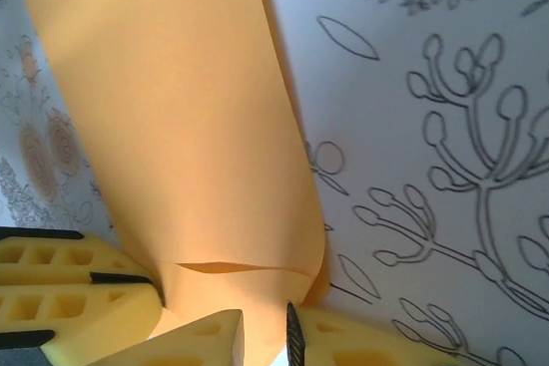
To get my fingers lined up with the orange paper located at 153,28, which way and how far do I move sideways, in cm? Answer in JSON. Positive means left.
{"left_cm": 3.0}
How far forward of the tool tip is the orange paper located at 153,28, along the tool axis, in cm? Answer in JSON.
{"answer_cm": 4.0}
